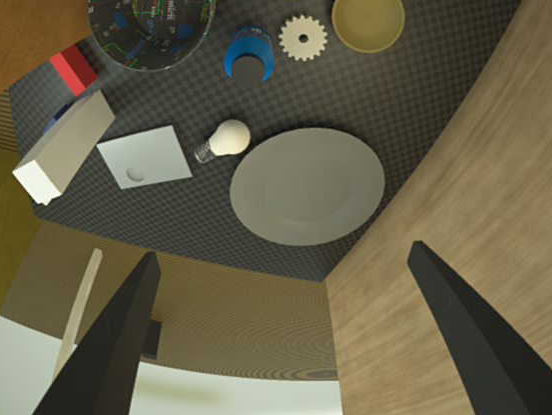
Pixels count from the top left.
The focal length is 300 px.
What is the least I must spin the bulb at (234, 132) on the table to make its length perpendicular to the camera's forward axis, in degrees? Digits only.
29
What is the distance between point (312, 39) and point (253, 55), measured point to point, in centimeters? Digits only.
10.0
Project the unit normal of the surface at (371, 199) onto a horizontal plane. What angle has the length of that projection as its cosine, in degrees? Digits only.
78
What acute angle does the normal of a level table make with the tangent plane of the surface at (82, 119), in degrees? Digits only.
0
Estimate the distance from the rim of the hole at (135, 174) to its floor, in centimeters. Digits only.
0.5
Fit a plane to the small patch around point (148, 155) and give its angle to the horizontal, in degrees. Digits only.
0
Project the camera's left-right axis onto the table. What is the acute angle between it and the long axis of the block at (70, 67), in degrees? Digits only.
67
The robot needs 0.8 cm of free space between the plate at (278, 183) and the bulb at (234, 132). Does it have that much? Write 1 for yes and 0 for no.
1
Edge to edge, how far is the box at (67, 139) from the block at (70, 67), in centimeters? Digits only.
1.3
